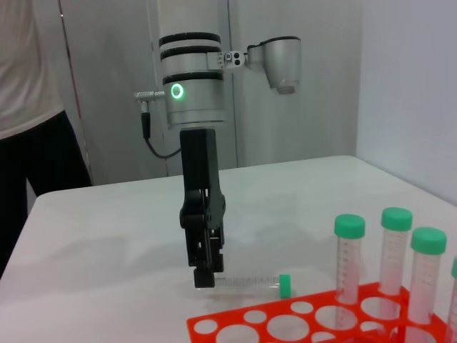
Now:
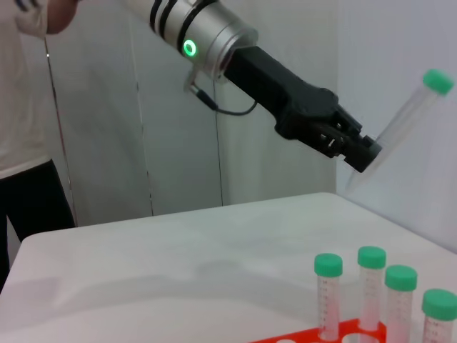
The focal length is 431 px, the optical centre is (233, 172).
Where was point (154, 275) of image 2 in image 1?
[169, 235]
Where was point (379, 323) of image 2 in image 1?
[401, 287]
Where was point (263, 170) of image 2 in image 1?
[281, 132]
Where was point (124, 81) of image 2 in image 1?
[139, 40]
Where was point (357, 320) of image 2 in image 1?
[378, 284]
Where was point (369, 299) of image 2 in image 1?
[392, 262]
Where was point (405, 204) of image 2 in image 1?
[430, 166]
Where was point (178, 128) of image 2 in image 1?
hidden
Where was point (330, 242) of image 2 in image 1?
[349, 205]
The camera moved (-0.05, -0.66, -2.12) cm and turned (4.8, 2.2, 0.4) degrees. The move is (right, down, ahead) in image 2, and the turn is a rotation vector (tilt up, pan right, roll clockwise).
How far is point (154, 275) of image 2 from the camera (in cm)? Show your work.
Same point in image 1: (169, 235)
Lens distortion: small
Corrected for the turn = (169, 235) rotated by (-4.8, -2.2, -0.4) degrees = (151, 273)
Parallax in x = 151 - 154 = -3 px, too small to triangulate
Depth ~ 58.8 cm
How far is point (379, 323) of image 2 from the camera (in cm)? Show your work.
Same point in image 1: (401, 287)
Lens distortion: small
Corrected for the turn = (401, 287) rotated by (-4.8, -2.2, -0.4) degrees = (387, 324)
Parallax in x = 387 - 379 = 8 px, too small to triangulate
Depth ~ 35.9 cm
